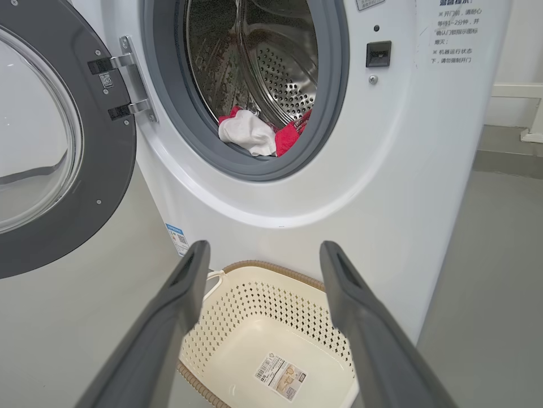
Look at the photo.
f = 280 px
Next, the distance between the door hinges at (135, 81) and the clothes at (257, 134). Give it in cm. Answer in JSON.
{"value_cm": 23}
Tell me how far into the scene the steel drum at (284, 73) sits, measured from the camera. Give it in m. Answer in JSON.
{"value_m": 0.75}
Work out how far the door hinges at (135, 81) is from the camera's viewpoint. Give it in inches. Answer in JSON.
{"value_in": 19}
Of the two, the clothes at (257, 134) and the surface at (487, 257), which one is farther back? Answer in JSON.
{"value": "surface at (487, 257)"}
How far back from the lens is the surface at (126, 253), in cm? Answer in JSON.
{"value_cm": 85}
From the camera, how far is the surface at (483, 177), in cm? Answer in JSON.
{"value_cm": 95}
